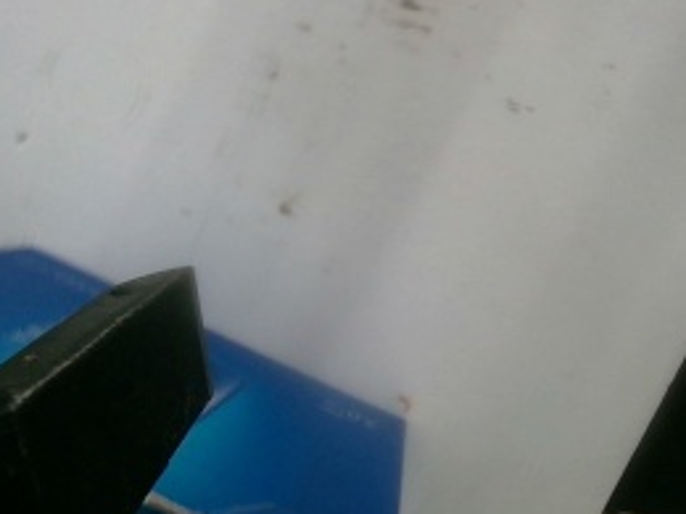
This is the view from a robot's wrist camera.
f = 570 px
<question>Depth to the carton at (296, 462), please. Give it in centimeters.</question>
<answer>25.1</answer>
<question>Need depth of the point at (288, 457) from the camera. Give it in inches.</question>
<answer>10.0</answer>
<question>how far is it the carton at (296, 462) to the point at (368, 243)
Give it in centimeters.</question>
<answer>13.5</answer>
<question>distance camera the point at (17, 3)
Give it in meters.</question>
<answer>0.352</answer>
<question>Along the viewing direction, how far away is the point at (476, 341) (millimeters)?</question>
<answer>336</answer>
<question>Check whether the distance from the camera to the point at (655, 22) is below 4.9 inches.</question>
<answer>nope</answer>
